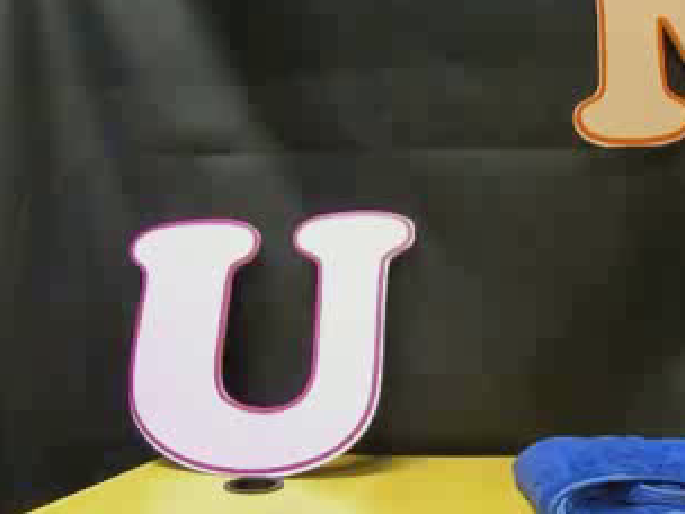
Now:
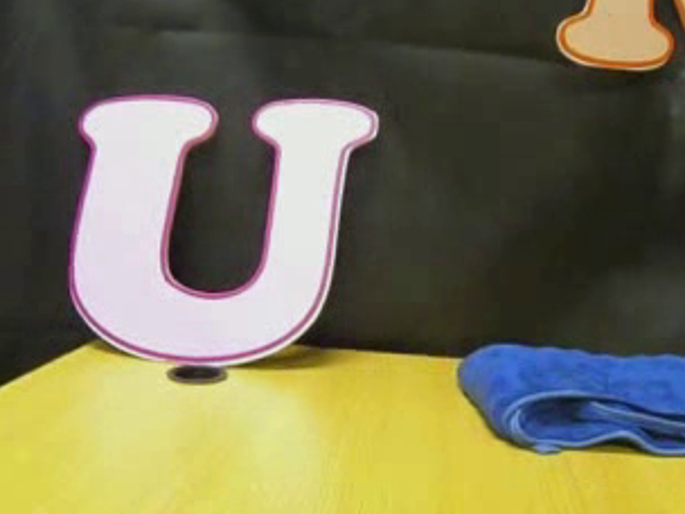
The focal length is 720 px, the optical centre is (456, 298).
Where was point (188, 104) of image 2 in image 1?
[231, 227]
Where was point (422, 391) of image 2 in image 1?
[475, 489]
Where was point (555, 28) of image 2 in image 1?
[571, 112]
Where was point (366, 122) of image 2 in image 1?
[403, 230]
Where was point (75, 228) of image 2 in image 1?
[132, 351]
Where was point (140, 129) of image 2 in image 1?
[188, 254]
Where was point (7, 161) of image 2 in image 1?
[63, 288]
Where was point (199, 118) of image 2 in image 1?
[243, 239]
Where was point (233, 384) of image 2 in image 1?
[288, 492]
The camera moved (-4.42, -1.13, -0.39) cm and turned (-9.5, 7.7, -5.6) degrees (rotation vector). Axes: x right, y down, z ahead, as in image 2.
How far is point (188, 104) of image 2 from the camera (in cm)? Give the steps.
Match in image 1: (231, 227)
Lens distortion: too large to triangulate
Estimated depth ≈ 64.9 cm
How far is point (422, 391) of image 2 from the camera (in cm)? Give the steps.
Match in image 1: (475, 489)
Lens distortion: too large to triangulate
Estimated depth ≈ 60.8 cm
